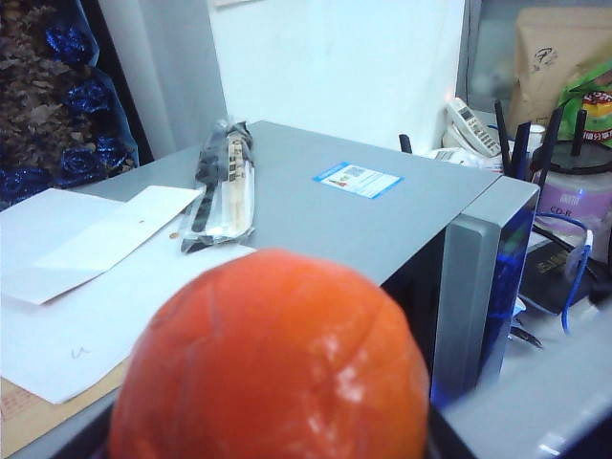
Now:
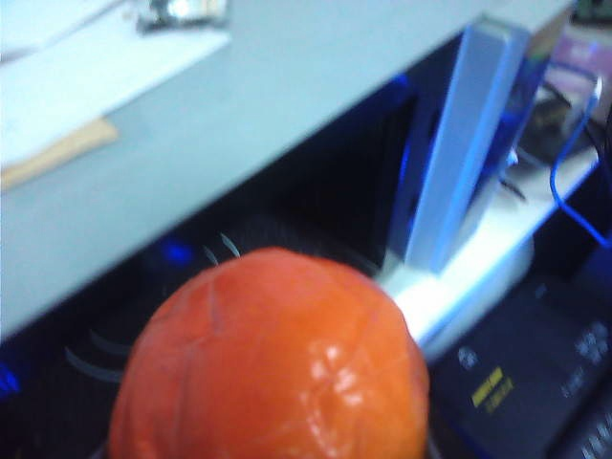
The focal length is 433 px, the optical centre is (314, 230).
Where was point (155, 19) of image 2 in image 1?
[195, 239]
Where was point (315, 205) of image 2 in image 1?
hidden
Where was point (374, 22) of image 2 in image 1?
[370, 226]
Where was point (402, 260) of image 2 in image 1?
hidden
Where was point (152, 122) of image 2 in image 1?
hidden
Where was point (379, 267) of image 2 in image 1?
hidden
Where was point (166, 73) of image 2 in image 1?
hidden
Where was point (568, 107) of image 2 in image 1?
[567, 249]
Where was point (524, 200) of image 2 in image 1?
[539, 344]
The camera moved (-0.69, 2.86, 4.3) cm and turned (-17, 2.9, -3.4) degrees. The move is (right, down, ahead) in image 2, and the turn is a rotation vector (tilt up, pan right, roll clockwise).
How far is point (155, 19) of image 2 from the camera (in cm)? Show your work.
Match in image 1: (195, 239)
Lens distortion: small
With the camera's turn undone = (195, 239) rotated by (17, -2.9, 3.4) degrees = (169, 98)
Shift in y = 98 - 19 = 79 px
Pixels from centre = 98 - 230 = -132 px
Depth = (focal length × move down - pixels from centre × move ahead) / shift = (433 × 2.86 - (-132) × 4.3) / 79 = (1238.38 - (-567.6)) / 79 = 1805.98 / 79 = 22.9 cm
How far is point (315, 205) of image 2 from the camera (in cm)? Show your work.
Match in image 1: hidden, so can't triangulate
Estimated depth ≈ 40.0 cm
